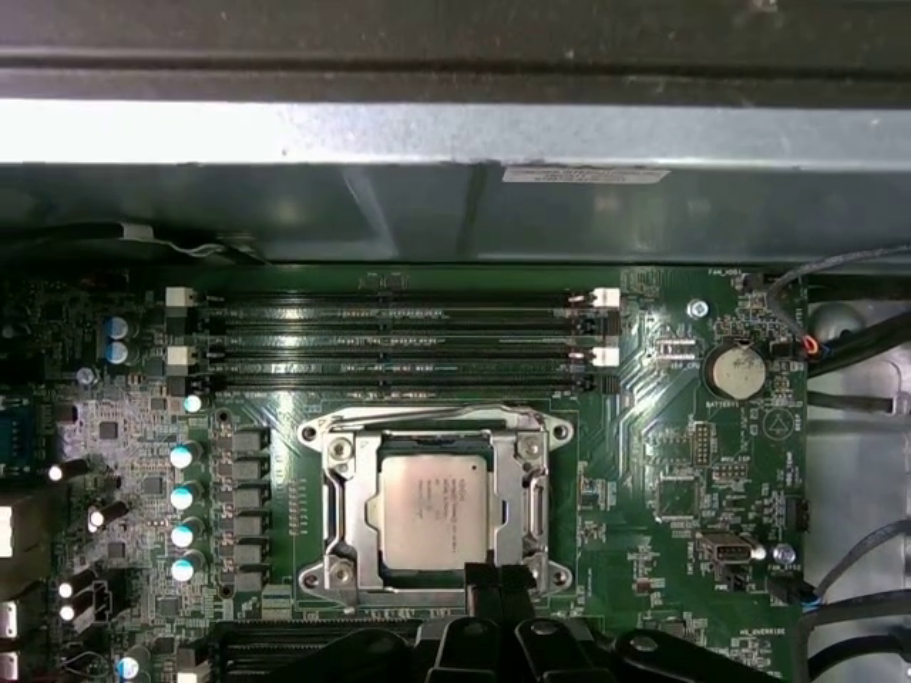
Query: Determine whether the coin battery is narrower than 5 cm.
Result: yes
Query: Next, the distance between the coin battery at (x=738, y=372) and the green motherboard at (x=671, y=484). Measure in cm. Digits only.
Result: 4.9
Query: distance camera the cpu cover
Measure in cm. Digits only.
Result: 20.5
